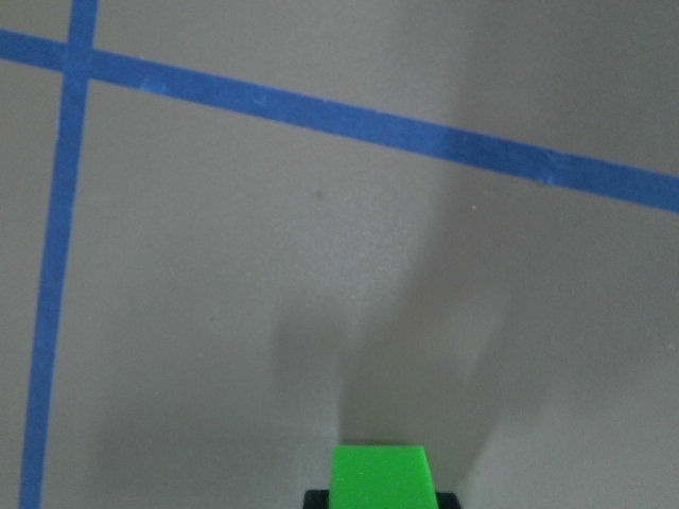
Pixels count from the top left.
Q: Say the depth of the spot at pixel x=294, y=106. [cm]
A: 16.1
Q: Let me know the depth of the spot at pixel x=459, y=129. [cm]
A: 15.5
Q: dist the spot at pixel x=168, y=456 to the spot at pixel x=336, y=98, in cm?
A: 14.9
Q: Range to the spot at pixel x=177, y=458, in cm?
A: 19.1
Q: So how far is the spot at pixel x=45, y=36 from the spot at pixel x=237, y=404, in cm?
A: 14.8
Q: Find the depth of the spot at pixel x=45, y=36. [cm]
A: 17.1
